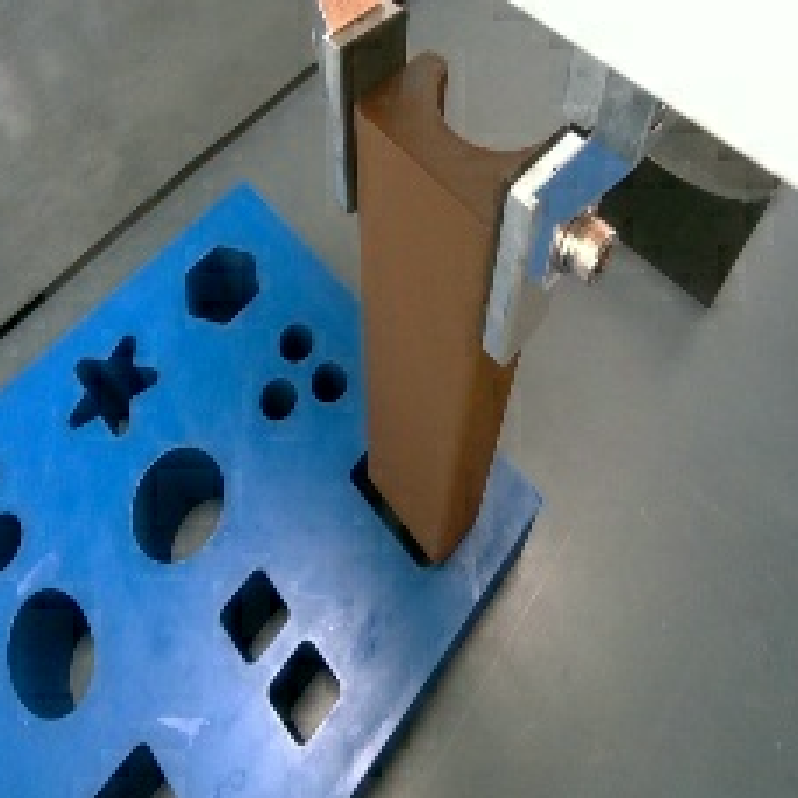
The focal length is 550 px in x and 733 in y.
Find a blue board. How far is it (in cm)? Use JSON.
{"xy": [173, 505], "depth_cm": 29.0}
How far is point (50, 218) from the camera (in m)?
0.365
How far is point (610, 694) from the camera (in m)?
0.264
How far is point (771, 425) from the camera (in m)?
0.320
